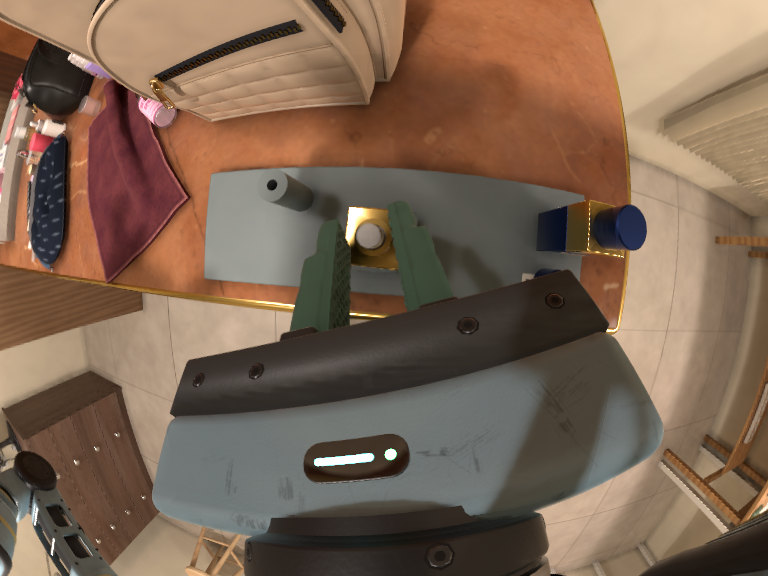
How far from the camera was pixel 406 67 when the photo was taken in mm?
237

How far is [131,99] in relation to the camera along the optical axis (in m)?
0.257

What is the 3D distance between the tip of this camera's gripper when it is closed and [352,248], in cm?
2.2

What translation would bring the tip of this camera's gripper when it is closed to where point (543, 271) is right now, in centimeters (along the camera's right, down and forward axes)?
(14.4, 1.7, 8.0)

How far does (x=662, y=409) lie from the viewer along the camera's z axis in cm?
101.1

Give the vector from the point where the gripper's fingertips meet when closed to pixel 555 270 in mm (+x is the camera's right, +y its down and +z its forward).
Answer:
(148, 17, 65)

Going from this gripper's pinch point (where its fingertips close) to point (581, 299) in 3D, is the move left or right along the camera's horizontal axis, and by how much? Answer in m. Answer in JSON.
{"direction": "right", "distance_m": 0.052}

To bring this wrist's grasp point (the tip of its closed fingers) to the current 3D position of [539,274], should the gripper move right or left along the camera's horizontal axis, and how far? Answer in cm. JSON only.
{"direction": "right", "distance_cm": 14.2}

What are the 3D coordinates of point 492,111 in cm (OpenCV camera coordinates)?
(10.3, -16.8, 23.6)

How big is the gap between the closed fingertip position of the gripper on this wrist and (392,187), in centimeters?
10.9

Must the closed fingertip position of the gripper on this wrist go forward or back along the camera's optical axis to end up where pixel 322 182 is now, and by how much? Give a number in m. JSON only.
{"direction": "forward", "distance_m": 0.097}

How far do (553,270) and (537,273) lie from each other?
21 mm

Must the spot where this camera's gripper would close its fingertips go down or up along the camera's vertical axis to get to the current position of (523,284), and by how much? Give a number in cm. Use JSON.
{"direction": "down", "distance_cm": 3.0}

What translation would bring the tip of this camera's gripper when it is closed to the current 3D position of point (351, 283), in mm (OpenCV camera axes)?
(-20, 27, 106)

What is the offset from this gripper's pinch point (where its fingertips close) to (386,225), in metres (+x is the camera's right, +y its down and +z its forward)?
(0.010, -0.003, 0.009)

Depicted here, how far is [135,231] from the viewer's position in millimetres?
279

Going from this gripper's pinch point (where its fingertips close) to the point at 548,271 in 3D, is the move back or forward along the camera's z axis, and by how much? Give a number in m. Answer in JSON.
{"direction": "forward", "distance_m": 0.072}

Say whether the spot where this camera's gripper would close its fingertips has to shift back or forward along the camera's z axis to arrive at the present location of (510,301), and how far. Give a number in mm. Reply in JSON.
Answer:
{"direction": "back", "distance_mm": 88}
